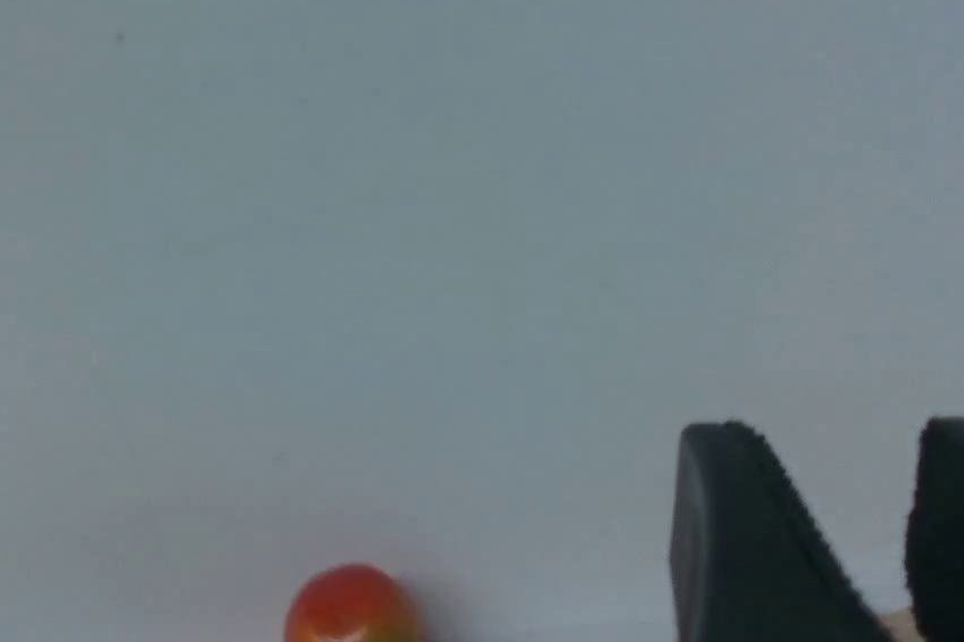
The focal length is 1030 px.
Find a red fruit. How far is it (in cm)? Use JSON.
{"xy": [350, 606], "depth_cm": 56.0}
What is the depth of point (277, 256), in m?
0.598
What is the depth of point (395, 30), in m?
0.565
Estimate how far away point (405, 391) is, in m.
0.606
